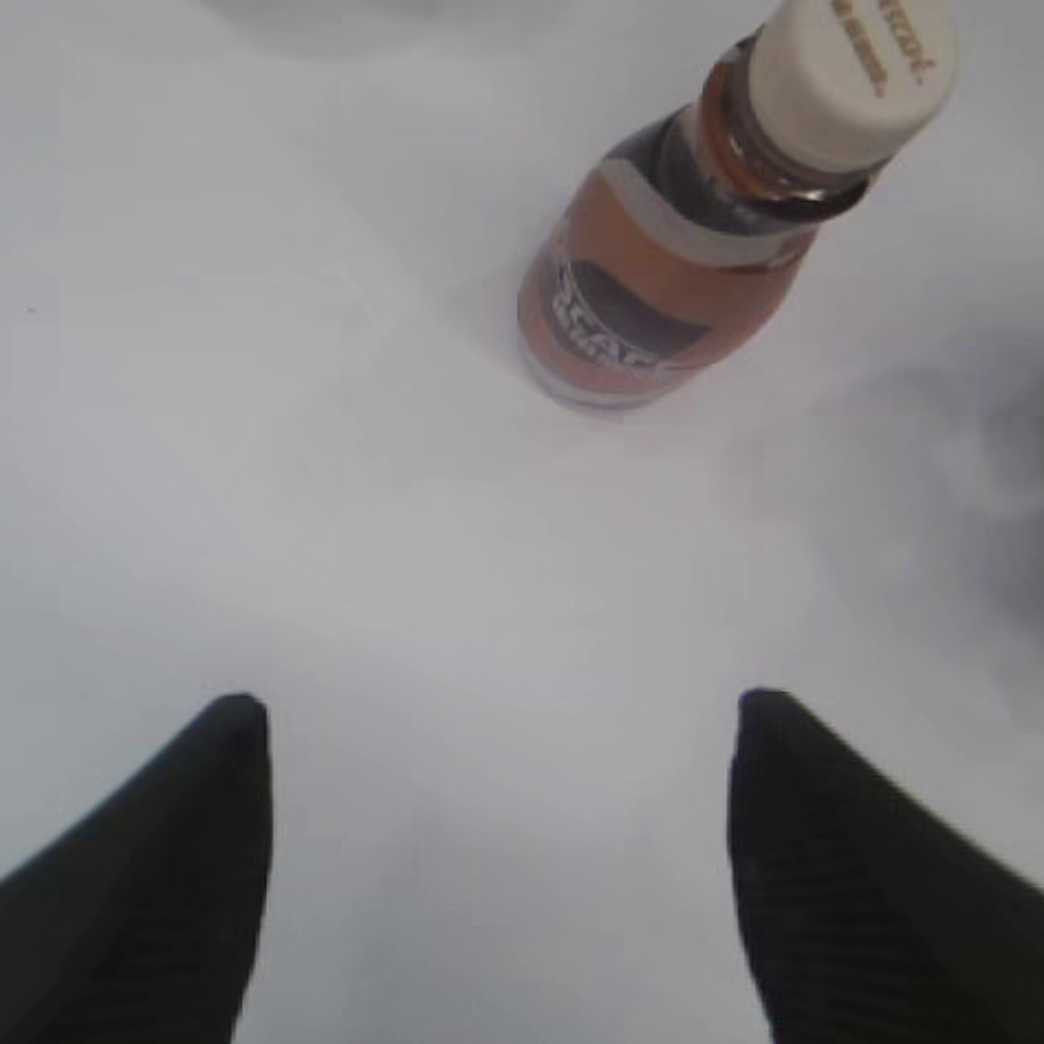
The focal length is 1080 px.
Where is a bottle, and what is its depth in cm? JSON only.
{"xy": [675, 252], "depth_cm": 22.7}
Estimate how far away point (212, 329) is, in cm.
30.9
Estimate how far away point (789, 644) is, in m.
0.33
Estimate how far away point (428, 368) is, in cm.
31.9
